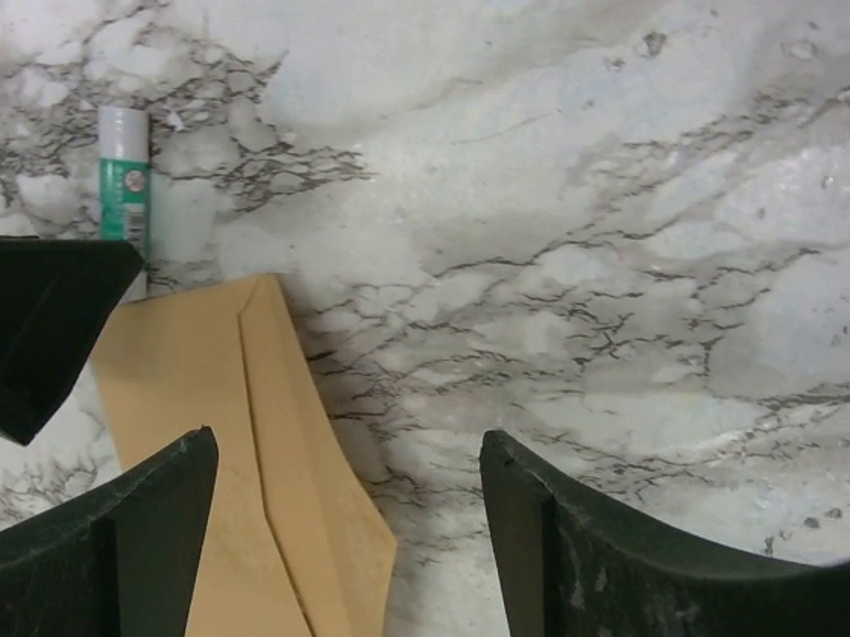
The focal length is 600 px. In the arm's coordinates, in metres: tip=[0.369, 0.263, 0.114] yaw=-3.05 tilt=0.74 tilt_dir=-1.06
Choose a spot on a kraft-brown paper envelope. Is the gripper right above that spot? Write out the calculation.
Kraft-brown paper envelope: pixel (284, 628)
Where the gripper would land: (443, 368)
Gap right in the image ≈ -0.081 m
Gap up in the image ≈ -0.138 m
Image right, in the arm's axes = (cos(yaw), sin(yaw)) = (cos(-3.05), sin(-3.05)) = (-0.996, -0.091)
Image up, in the arm's axes = (-sin(yaw), cos(yaw)) = (0.091, -0.996)
Move = gap right × image right + gap up × image up = -0.081 × (-0.996, -0.091) + (-0.138) × (0.091, -0.996) = (0.068, 0.145) m
Target = tip + move = (0.369, 0.263) + (0.068, 0.145) = (0.437, 0.408) m
Distance to move = √(0.068² + 0.145²) = 0.160 m
Lined up (within 0.02 m)? 0.160 ≥ 0.02, so no
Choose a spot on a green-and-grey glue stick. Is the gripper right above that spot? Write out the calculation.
Green-and-grey glue stick: pixel (123, 128)
Where the gripper would land: (443, 368)
Gap right in the image ≈ -0.135 m
Gap up in the image ≈ 0.101 m
Image right, in the arm's axes = (cos(yaw), sin(yaw)) = (cos(-3.05), sin(-3.05)) = (-0.996, -0.091)
Image up, in the arm's axes = (-sin(yaw), cos(yaw)) = (0.091, -0.996)
Move = gap right × image right + gap up × image up = -0.135 × (-0.996, -0.091) + 0.101 × (0.091, -0.996) = (0.144, -0.088) m
Target = tip + move = (0.369, 0.263) + (0.144, -0.088) = (0.513, 0.175) m
Distance to move = √(0.144² + (-0.088)²) = 0.169 m
Lined up (within 0.02 m)? 0.169 ≥ 0.02, so no
